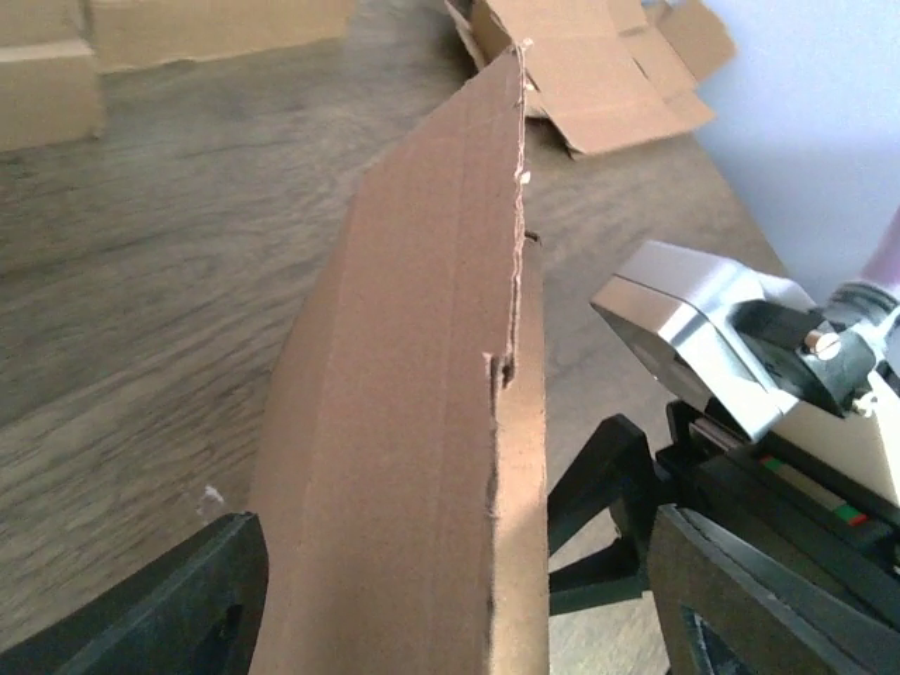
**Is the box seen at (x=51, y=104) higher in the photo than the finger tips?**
yes

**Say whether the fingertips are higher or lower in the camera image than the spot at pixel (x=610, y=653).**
higher

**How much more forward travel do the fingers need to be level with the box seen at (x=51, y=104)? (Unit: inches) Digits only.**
9.0

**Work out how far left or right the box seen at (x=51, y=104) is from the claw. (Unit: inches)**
left 8.1

